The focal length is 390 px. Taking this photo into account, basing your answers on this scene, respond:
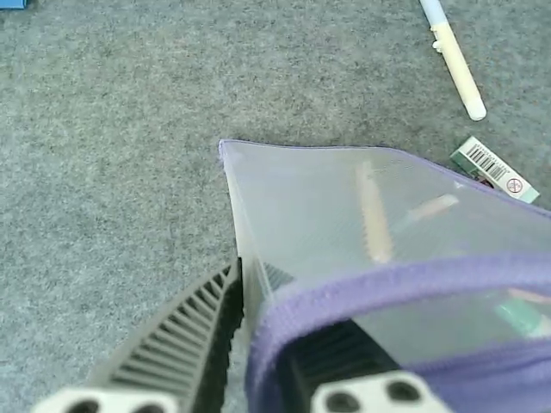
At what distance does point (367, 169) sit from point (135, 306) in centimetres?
18.8

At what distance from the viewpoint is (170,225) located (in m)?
0.286

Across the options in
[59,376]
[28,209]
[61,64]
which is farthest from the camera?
[61,64]

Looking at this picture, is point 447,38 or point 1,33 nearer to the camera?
point 447,38

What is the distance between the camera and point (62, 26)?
1.069ft

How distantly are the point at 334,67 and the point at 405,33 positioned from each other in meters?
0.063

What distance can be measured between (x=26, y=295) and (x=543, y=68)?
0.421 m

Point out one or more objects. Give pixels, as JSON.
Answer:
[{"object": "pale stick", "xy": [374, 216]}]

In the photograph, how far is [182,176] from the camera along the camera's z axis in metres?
0.293

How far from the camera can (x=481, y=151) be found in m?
0.269

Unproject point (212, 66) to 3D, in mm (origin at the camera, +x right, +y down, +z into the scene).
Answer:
(-49, -112, 310)

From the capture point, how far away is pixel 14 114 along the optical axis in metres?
0.311

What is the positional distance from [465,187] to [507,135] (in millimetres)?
60

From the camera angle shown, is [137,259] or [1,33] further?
[1,33]

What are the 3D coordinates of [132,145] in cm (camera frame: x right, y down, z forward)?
(-10.9, -4.7, 30.0)

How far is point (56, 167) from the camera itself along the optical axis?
0.984ft

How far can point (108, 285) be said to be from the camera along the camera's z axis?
0.279 m

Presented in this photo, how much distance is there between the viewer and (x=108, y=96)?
1.017 feet
